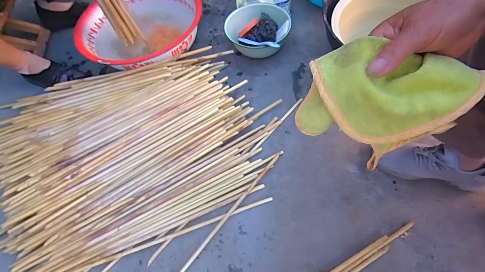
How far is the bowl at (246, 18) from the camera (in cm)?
78.9
